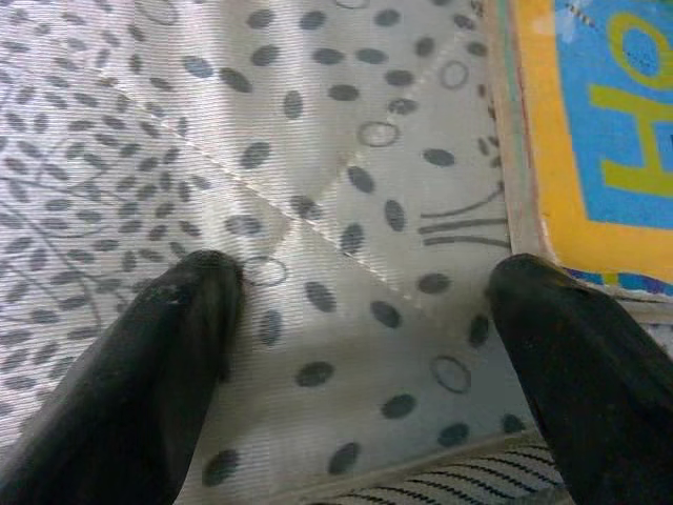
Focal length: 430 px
The estimated depth of point (165, 369) from the camera is 6.2 centimeters.
The distance between the lens and point (359, 315) is 10.0 centimeters.
The range from the camera to point (80, 162) is 10.0 centimeters.
Of point (633, 119) and point (343, 370), the one with the larger depth is point (633, 119).
Relative to the camera, point (593, 275) sits at a depth of 11.2 centimeters.
By my estimate, point (282, 277) is 10.0 centimeters from the camera.
The actual distance between point (282, 277) and point (359, 315) is close to 2.0 centimeters.
